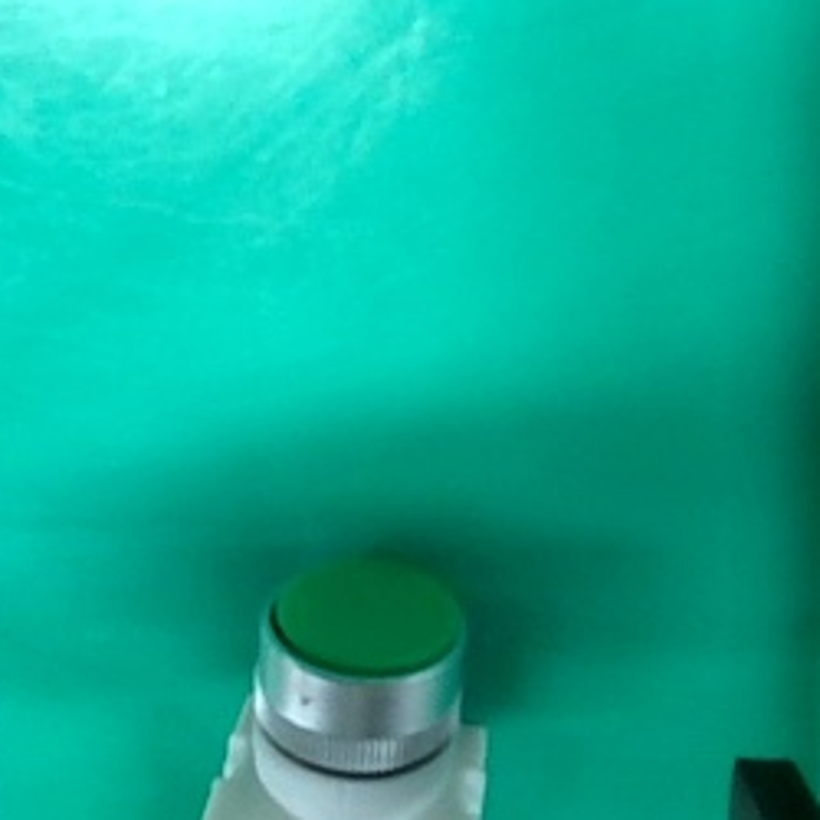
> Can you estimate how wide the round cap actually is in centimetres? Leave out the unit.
2.5
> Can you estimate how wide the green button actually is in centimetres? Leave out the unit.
2.4
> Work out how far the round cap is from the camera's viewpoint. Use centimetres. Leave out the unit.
15.5
